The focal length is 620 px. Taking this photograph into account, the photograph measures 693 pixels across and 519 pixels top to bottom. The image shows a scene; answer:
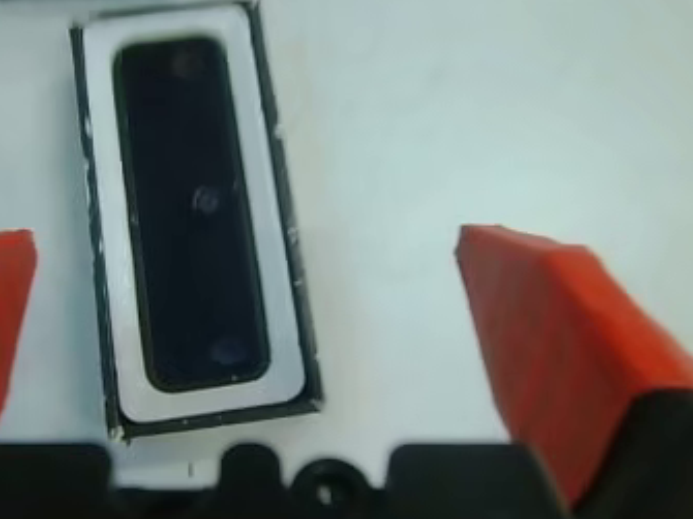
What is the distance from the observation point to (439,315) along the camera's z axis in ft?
0.550

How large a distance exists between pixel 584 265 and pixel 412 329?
0.070 m

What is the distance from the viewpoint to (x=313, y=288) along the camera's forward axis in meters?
0.162

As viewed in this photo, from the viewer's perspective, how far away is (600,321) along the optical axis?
0.088 m

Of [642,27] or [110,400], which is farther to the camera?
[642,27]

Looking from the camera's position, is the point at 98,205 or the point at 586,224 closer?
the point at 98,205

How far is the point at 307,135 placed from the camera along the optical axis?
0.174 metres

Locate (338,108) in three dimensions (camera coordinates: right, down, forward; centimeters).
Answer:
(-0.3, -4.2, 17.8)

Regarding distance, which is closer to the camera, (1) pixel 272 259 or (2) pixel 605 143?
(1) pixel 272 259

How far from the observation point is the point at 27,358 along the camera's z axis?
0.143 m

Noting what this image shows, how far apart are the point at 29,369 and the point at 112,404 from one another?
3.2 cm

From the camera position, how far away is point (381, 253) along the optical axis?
0.169 metres

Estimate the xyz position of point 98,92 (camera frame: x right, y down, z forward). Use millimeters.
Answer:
(-60, -41, 145)

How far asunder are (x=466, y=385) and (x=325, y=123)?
8.0 centimetres

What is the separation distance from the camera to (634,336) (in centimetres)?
8.5

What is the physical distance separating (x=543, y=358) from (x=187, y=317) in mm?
74

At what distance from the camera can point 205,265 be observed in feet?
0.456

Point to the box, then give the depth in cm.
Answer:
(102, 240), 13.7 cm
